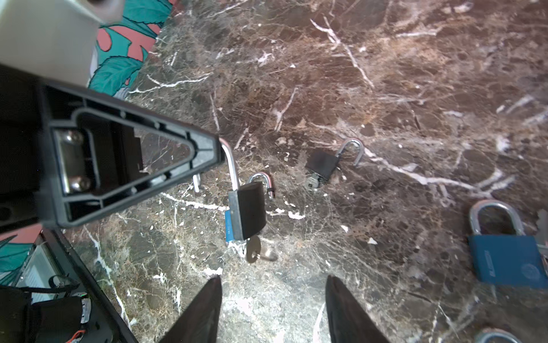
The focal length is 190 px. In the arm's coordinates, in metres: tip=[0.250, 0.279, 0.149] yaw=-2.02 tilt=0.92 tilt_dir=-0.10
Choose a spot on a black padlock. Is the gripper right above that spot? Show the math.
Black padlock: at (252, 208)
Spot straight below the gripper: (320, 272)
Offset right in the picture ≈ -0.012 m
Offset up in the picture ≈ 0.039 m
Picture right, in the arm's axes = (cos(yaw), sin(yaw)) = (cos(-2.02), sin(-2.02)) = (-0.434, -0.901)
Picture up, in the arm's axes = (-sin(yaw), cos(yaw)) = (0.901, -0.434)
Move = offset right × picture right + offset up × picture up = -0.012 × (-0.434, -0.901) + 0.039 × (0.901, -0.434) = (0.040, -0.006) m
Target = tip + move = (0.250, 0.279) + (0.040, -0.006) = (0.290, 0.273) m
Length of the move = √(0.040² + (-0.006)²) = 0.040 m
Lined up (within 0.02 m)? 0.040 ≥ 0.02, so no
